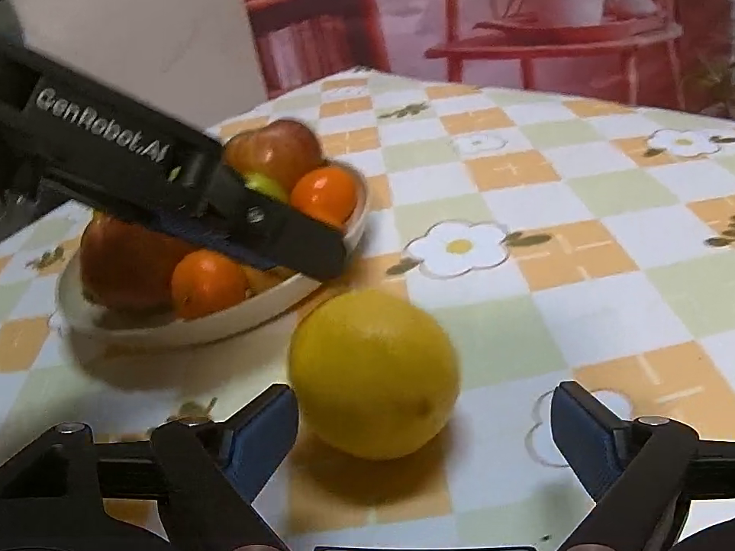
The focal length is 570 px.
**Looking at the picture, what's the actual width of the yellow lemon at (x=375, y=375)?**
~0.057 m

**From the camera, how far is the cream plate at (x=185, y=333)?**
~0.240 m

**What distance separates the yellow lemon at (x=375, y=375) from the cream plate at (x=185, y=333)?**
~0.119 m

